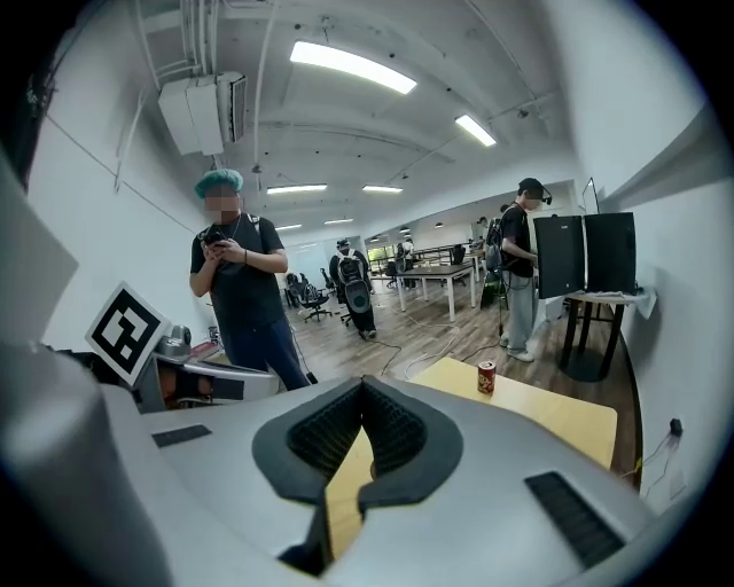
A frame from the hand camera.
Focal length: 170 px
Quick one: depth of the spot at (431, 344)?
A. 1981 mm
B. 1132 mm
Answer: A
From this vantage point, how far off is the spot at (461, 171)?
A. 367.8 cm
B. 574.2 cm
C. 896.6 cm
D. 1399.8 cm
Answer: A
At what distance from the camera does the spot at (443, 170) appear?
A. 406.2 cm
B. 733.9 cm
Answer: A
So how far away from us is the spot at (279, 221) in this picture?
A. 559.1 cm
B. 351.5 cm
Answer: A
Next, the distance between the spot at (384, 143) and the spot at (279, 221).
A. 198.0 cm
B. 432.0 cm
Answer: B
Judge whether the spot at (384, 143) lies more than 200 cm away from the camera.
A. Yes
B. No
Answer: A
